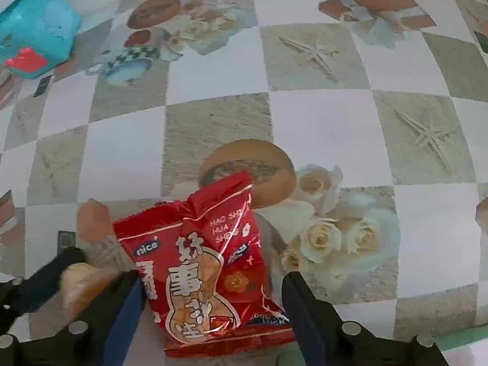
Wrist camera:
- How wide is the red peanut bag near (196, 253), so I know how far to open the claw? In millimetres, please. Roughly is fine.
= 53
